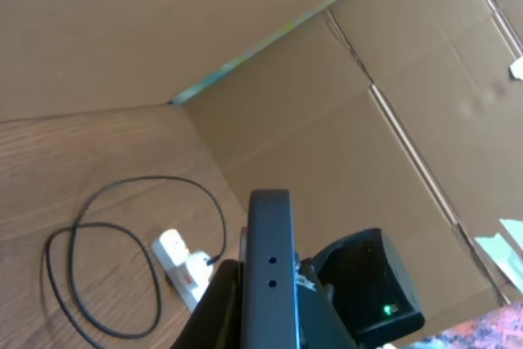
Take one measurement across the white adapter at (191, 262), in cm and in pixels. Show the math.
True size ≈ 7.4 cm
Opposite edges: (168, 278), (206, 253)
Size in pixels = √((206 − 168)² + (278 − 253)²) = 45 px
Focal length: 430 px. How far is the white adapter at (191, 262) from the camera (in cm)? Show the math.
Distance = focal length × true size ÷ size in pixels = 430 × 7.4 ÷ 45 = 70.7 cm
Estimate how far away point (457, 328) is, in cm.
101.6
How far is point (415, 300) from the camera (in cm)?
28.4
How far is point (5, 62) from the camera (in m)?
0.469
